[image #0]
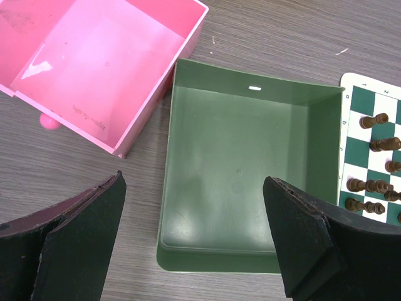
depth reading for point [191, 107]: 30 cm
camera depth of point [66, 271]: 8 cm
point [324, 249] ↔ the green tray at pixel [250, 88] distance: 23 cm
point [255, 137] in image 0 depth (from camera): 31 cm
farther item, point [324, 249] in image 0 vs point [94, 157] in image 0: point [94, 157] in image 0
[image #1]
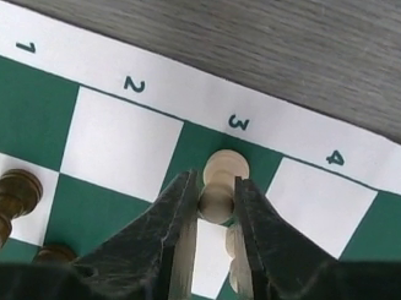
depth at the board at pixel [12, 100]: 17 cm
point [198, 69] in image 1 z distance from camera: 16 cm
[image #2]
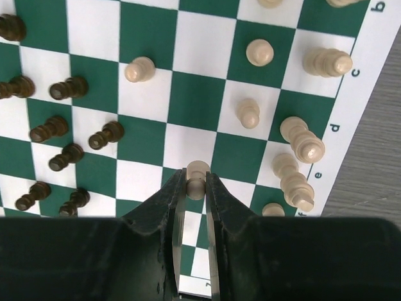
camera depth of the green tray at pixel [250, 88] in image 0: 28 cm
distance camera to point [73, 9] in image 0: 29 cm
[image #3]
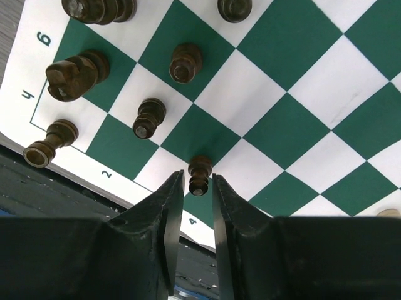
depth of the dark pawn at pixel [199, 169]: 15 cm
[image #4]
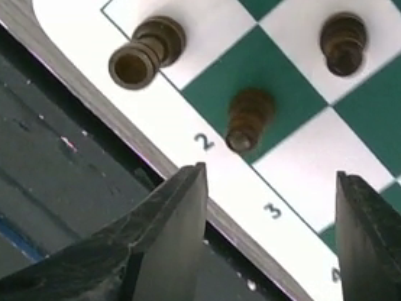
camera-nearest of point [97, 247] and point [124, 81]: point [97, 247]
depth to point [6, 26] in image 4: 20 cm
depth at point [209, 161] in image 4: 21 cm
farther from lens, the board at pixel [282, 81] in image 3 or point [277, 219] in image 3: the board at pixel [282, 81] in image 3
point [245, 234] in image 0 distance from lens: 29 cm
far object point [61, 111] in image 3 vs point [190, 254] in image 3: point [190, 254] in image 3
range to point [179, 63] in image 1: 16 cm
